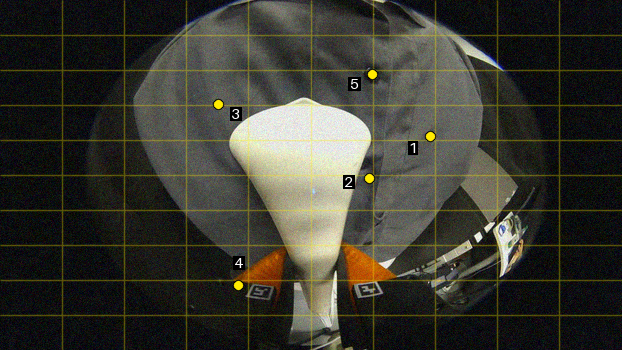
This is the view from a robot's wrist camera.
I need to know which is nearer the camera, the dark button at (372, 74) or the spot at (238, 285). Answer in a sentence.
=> Of the dark button at (372, 74) and the spot at (238, 285), the shallower in depth is the spot at (238, 285).
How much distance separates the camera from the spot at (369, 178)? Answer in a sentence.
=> Looking through the camera, the spot at (369, 178) is about 15.9 centimeters away.
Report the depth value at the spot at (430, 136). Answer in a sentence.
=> In camera coordinates, the spot at (430, 136) has a depth of 13.9 centimeters.
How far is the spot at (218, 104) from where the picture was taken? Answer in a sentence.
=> Along the camera's viewing axis, the spot at (218, 104) is 9.1 centimeters out.
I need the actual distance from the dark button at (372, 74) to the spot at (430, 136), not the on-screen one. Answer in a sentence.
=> The actual distance between the dark button at (372, 74) and the spot at (430, 136) is close to 10.5 centimeters.
